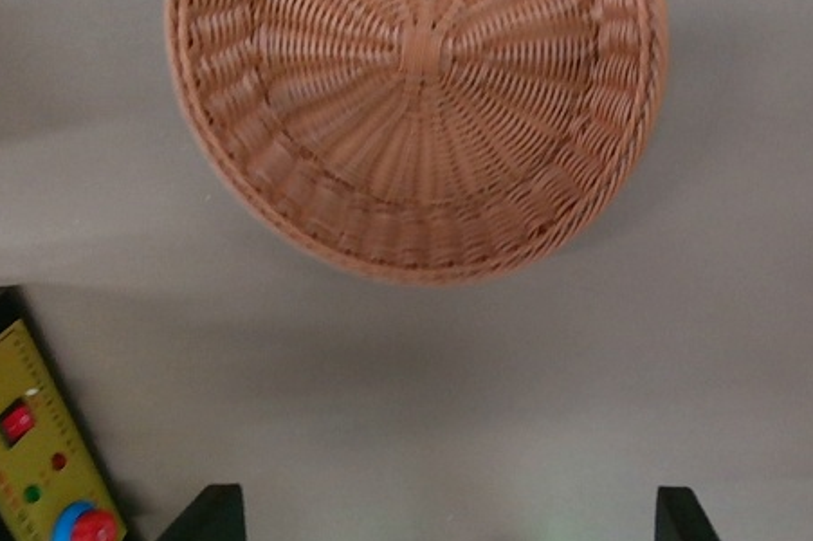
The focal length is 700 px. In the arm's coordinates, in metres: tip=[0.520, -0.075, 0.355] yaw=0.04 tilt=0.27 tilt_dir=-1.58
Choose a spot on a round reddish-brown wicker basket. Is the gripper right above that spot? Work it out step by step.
Round reddish-brown wicker basket: pixel (417, 18)
Going straight down, the gripper lands at: (492, 135)
Gap right in the picture ≈ -0.046 m
Gap up in the picture ≈ 0.075 m
Picture right, in the arm's axes = (cos(yaw), sin(yaw)) = (cos(0.04), sin(0.04)) = (0.999, 0.040)
Picture up, in the arm's axes = (-sin(yaw), cos(yaw)) = (-0.040, 0.999)
Move = gap right × picture right + gap up × picture up = -0.046 × (0.999, 0.040) + 0.075 × (-0.040, 0.999) = (-0.049, 0.073) m
Target = tip + move = (0.520, -0.075) + (-0.049, 0.073) = (0.471, -0.002) m
Length of the move = √((-0.049)² + 0.073²) = 0.088 m
Lined up (within 0.02 m)? 0.088 ≥ 0.02, so no
